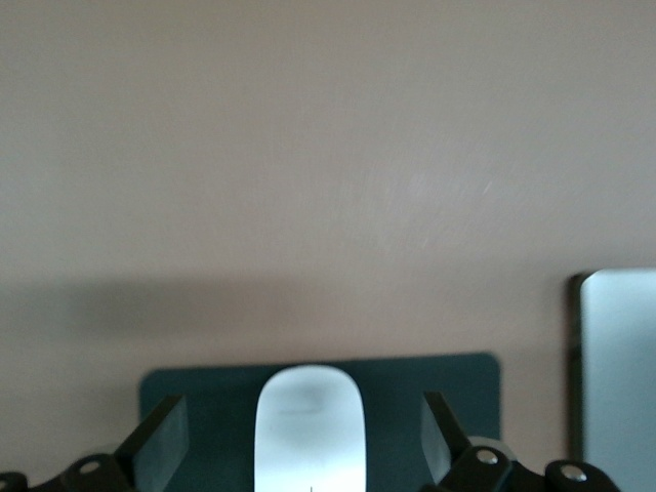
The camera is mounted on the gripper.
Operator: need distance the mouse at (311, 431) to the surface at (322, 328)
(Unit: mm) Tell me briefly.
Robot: Straight line: 53 millimetres.
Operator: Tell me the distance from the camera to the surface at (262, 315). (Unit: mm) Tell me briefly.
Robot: 219 millimetres.
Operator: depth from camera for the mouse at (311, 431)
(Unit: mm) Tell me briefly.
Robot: Roughly 203 millimetres from the viewpoint.
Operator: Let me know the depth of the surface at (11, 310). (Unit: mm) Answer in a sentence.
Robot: The camera is 203 millimetres from the surface at (11, 310).
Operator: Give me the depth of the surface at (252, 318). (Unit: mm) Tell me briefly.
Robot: Roughly 219 millimetres from the viewpoint.
